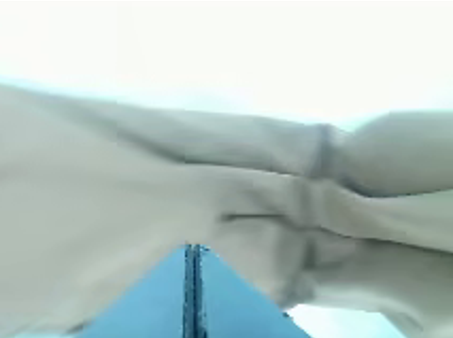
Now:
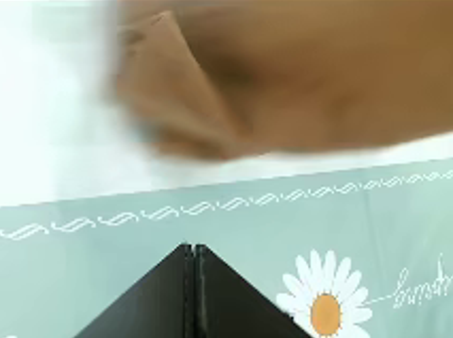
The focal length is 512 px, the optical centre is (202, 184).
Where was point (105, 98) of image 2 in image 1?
out of view
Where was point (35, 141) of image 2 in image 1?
out of view
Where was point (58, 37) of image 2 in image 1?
out of view
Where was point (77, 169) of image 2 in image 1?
out of view
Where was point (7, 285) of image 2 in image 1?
out of view
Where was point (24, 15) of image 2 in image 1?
out of view
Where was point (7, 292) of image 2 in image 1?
out of view
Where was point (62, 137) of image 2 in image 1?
out of view
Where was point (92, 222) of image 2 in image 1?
out of view
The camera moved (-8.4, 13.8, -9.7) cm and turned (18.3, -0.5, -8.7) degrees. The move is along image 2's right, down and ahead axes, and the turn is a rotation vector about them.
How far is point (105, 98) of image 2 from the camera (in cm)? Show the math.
In image 1: out of view, so can't triangulate
Estimated depth ≈ 39.2 cm
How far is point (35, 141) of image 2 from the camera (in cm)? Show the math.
In image 1: out of view, so can't triangulate
Estimated depth ≈ 36.1 cm
